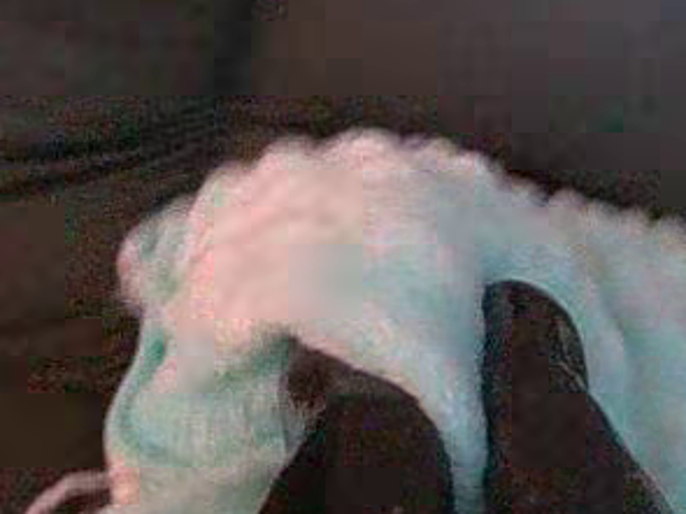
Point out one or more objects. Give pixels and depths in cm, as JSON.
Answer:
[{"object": "fabric", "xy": [317, 247], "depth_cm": 10.2}]

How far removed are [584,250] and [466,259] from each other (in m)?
0.028

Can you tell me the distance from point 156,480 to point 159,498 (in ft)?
0.049

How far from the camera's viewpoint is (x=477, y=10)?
54.7 centimetres

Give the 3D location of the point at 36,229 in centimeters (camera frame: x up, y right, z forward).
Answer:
(1.6, -17.8, 55.3)

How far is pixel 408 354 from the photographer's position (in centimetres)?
8.2

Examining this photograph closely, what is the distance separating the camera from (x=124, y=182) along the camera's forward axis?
571 mm

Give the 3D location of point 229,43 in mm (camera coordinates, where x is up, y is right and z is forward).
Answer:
(129, -69, 579)

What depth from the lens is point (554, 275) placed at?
114mm

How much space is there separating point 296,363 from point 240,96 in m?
0.517

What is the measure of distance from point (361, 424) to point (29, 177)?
512 millimetres

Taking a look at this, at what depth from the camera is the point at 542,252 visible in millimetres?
116

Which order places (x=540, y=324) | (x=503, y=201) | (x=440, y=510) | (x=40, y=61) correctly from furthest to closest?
(x=40, y=61) > (x=503, y=201) > (x=540, y=324) > (x=440, y=510)

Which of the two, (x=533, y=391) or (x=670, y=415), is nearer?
(x=533, y=391)

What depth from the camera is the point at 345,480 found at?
6.7cm

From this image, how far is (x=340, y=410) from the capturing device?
2.96 inches

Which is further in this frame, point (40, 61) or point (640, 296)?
point (40, 61)

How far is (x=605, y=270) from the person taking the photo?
4.92 inches
